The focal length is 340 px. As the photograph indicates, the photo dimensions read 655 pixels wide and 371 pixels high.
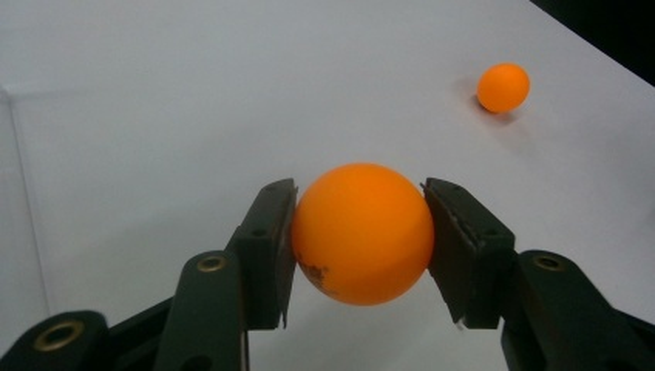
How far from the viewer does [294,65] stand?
0.894ft

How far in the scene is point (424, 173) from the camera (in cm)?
23.6

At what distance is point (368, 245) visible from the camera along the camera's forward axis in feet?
0.250

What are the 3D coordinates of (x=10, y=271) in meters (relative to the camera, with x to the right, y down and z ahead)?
(-0.143, 0.039, 0.150)

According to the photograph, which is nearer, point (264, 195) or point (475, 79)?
point (264, 195)

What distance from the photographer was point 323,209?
8.1cm

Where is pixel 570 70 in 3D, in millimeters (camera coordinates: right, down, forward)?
(267, -127, 365)

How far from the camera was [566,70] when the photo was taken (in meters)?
0.363

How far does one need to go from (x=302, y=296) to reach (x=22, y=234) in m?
0.138

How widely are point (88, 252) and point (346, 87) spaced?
20.4 centimetres

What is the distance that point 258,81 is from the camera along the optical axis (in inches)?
10.00

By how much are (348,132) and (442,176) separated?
0.243 ft

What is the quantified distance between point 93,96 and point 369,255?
22.3 cm

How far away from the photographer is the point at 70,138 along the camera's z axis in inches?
7.62

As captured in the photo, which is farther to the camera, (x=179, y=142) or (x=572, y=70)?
(x=572, y=70)

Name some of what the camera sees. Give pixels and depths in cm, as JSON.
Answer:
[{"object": "orange ball", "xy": [360, 232], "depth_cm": 7.6}]

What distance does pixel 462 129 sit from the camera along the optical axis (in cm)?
27.2
